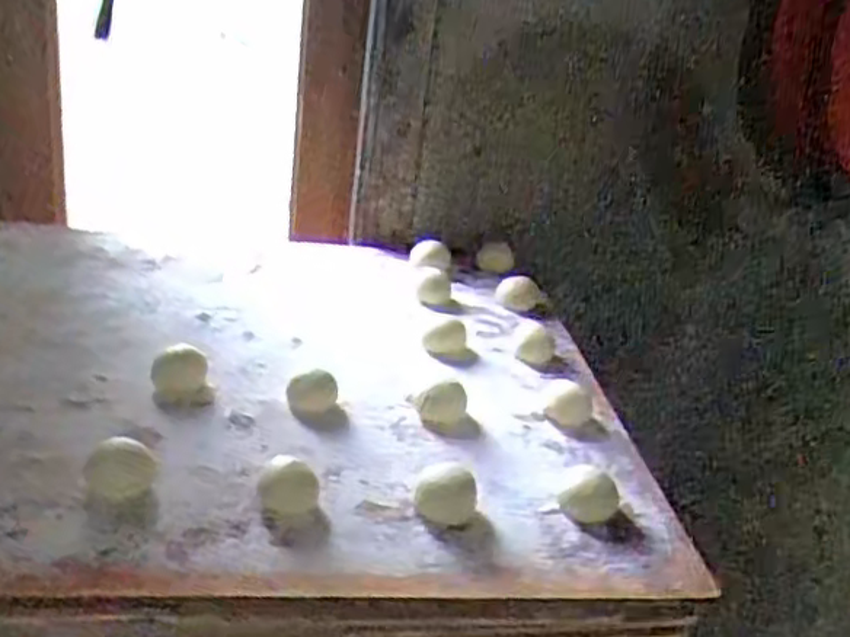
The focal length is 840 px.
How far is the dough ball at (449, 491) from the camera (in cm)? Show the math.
Edges: (412, 495), (477, 494)
Physical size ≈ 3.4 cm
Size in pixels = √((477 - 412)² + (495 - 494)²) = 65 px
Distance = focal length × physical size / size in pixels = 840 × 3.4 / 65 = 43.9 cm
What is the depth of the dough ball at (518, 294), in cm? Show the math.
Edges: (494, 293), (541, 293)
Physical size ≈ 3.8 cm
Size in pixels = 541 - 494 = 47 px
Distance = focal length × physical size / size in pixels = 840 × 3.8 / 47 = 67.9 cm
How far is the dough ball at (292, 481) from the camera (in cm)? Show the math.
Edges: (257, 485), (320, 485)
Physical size ≈ 3.2 cm
Size in pixels = 320 - 257 = 63 px
Distance = focal length × physical size / size in pixels = 840 × 3.2 / 63 = 42.7 cm
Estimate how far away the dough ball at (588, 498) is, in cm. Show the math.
Edges: (556, 497), (620, 497)
Physical size ≈ 3.4 cm
Size in pixels = 620 - 556 = 64 px
Distance = focal length × physical size / size in pixels = 840 × 3.4 / 64 = 44.6 cm
